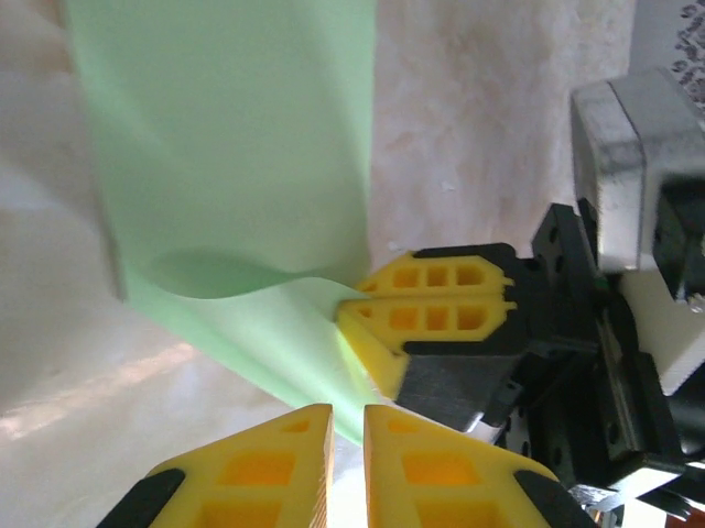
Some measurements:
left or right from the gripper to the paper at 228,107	Left
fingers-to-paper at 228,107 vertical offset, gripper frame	Up by 59 mm
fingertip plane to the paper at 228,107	63 mm
